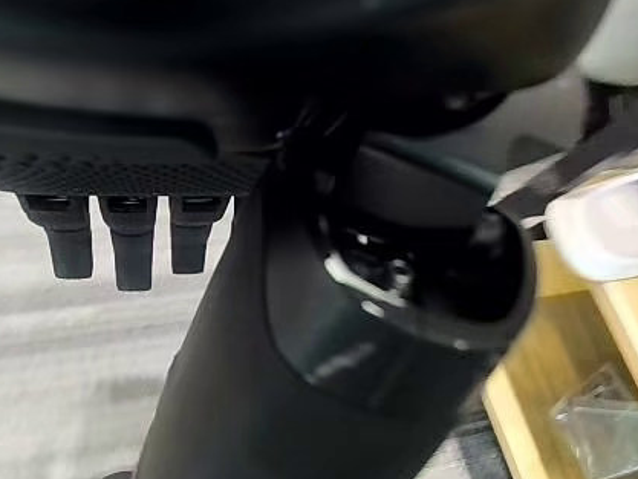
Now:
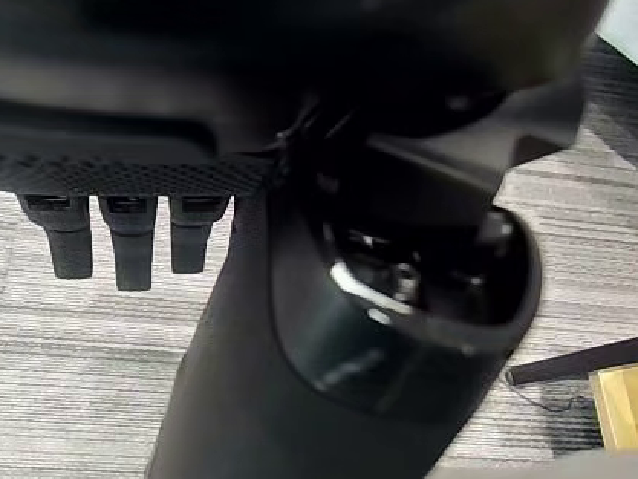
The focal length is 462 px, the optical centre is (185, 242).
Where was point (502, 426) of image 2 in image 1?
hidden
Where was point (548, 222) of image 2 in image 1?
hidden
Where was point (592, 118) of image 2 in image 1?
hidden
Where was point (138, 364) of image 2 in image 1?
[38, 358]
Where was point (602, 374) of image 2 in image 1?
hidden
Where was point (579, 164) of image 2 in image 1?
hidden
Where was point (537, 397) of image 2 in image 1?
hidden
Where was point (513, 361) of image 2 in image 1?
hidden
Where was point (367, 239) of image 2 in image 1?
on the gripper
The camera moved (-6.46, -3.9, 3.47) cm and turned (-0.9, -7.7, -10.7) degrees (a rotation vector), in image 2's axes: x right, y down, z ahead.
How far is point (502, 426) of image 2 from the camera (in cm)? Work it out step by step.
Match in image 1: hidden, so can't triangulate
Depth ≈ 54.2 cm
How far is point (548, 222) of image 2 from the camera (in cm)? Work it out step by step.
Match in image 1: hidden, so can't triangulate
Depth ≈ 61.0 cm
